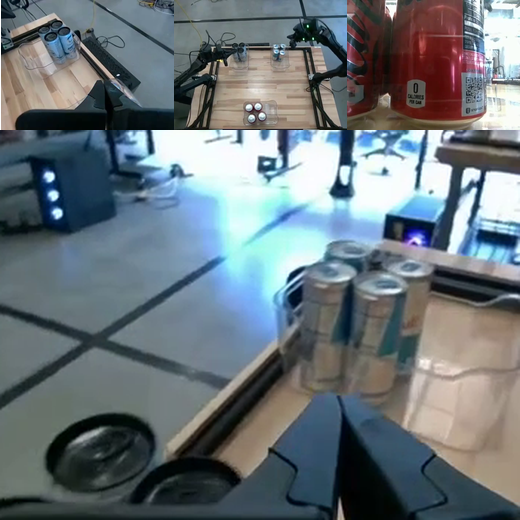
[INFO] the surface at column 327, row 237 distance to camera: 3252mm.
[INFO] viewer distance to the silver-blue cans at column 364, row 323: 467mm.
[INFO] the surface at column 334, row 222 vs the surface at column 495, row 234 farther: The surface at column 334, row 222.
